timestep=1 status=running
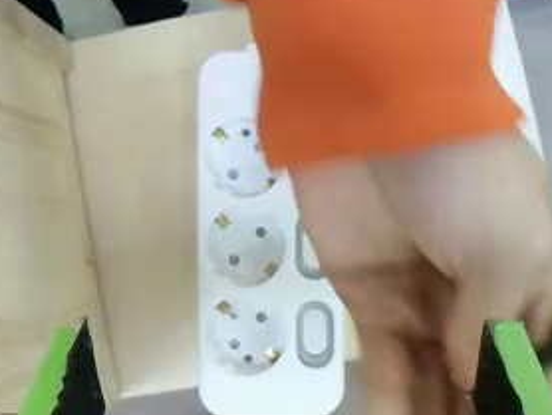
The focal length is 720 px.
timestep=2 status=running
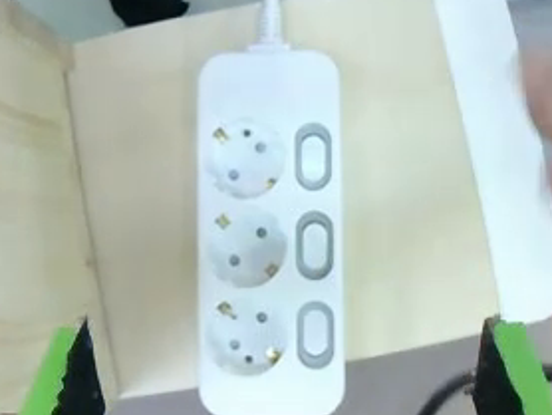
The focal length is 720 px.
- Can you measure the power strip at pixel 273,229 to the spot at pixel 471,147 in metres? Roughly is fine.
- 0.12 m
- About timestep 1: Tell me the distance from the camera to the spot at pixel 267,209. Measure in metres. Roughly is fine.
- 0.34 m
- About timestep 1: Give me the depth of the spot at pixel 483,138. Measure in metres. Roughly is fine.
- 0.19 m
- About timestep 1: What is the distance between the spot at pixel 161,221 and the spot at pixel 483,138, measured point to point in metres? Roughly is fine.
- 0.22 m
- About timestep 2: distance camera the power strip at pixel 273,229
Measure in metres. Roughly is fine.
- 0.34 m
